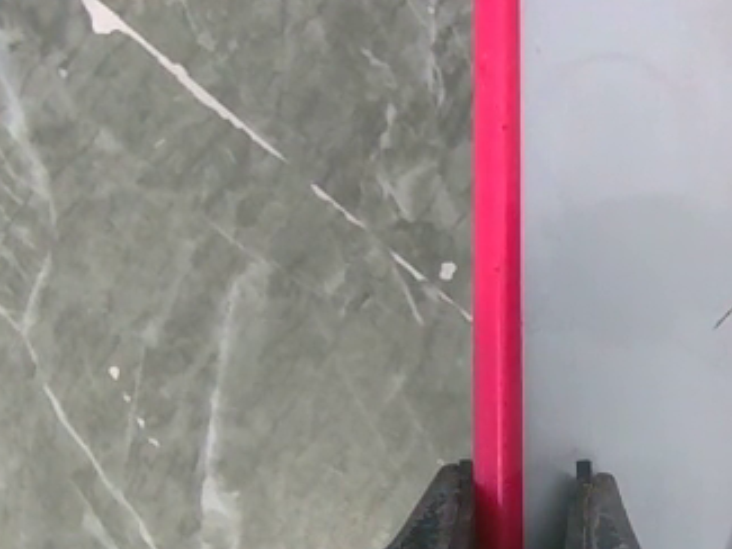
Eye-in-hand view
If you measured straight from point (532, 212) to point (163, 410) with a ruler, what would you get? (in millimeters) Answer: 257 mm
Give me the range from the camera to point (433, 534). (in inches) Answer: 4.3 in
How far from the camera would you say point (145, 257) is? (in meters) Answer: 0.389 m
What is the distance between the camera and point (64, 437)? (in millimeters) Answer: 378 mm
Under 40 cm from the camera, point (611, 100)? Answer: yes
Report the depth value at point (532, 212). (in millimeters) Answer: 147 mm
